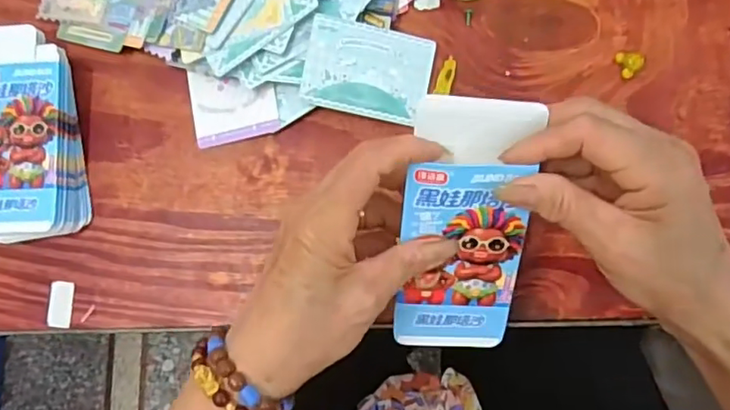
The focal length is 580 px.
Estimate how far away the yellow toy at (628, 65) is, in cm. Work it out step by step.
Opposite edges: (614, 60), (645, 60)
Physical span ≈ 2.2 cm
Apparent span = 645 − 614 = 31 px
Depth = focal length × physical span / apparent span = 580 × 2.2 / 31 = 41.2 cm
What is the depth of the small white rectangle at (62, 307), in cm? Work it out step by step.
Opposite edges: (63, 280), (58, 328)
Physical span ≈ 3.4 cm
Apparent span = √((63 − 58)² + (328 − 280)²) = 48 px
Depth = focal length × physical span / apparent span = 580 × 3.4 / 48 = 41.1 cm
